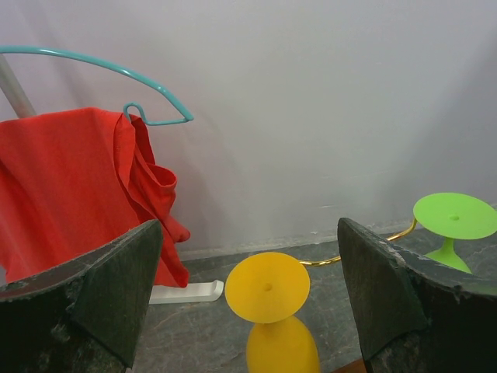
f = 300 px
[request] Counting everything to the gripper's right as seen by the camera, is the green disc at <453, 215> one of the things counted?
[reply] yes
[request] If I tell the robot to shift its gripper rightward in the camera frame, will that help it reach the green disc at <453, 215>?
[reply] yes
